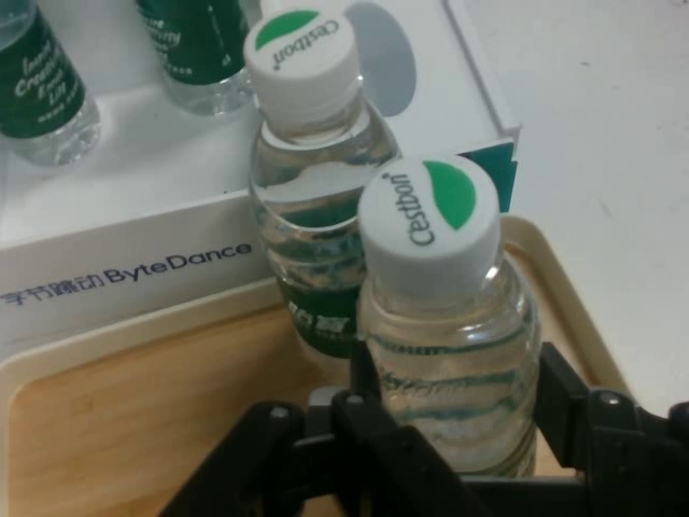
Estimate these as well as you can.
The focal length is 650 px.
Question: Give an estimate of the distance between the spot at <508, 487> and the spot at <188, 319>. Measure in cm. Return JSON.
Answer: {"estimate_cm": 26.6}

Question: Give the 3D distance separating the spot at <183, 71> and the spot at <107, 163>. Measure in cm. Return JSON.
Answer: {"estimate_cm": 7.8}

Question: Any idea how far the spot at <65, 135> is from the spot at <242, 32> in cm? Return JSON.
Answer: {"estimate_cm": 12.7}

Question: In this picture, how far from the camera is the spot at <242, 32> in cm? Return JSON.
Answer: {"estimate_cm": 39.6}

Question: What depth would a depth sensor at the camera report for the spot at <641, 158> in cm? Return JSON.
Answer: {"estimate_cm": 39.3}

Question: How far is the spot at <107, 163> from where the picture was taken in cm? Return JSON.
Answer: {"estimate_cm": 42.0}

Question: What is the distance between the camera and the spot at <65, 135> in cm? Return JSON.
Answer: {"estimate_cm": 40.6}

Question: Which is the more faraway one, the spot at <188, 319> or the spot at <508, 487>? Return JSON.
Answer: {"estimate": "spot at <188, 319>"}

